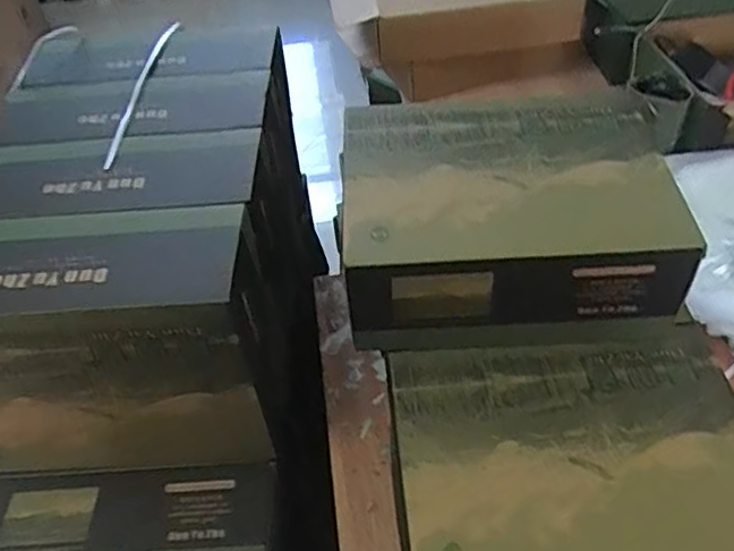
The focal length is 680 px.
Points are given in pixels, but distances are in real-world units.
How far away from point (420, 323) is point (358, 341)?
0.221ft

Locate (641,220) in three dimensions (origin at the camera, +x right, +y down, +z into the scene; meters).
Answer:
(0.270, -0.054, 0.671)

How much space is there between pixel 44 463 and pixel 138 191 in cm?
31.9

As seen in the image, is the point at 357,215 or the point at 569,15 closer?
the point at 357,215

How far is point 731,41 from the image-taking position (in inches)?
45.00

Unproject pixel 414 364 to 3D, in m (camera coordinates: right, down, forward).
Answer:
(0.048, 0.091, 0.701)

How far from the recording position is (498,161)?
701 millimetres

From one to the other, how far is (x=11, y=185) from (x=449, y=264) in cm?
48.4

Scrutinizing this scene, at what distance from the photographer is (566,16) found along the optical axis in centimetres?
118.6

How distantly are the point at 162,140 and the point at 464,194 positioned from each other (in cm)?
34.5

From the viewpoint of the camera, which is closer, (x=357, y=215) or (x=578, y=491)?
(x=578, y=491)

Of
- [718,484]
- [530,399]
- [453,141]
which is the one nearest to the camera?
[718,484]

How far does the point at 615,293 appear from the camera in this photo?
0.649 meters

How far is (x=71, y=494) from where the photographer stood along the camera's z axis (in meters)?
0.738

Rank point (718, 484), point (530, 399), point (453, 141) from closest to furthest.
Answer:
point (718, 484)
point (530, 399)
point (453, 141)

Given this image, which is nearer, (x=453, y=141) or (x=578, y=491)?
(x=578, y=491)

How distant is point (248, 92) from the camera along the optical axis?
0.803m

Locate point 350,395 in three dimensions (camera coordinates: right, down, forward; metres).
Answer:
(-0.020, 0.147, 0.842)

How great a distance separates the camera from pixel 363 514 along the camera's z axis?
723mm

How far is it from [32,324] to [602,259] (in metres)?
0.505

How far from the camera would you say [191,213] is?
26.29 inches

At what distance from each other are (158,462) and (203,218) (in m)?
0.281

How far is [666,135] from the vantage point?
0.997 meters
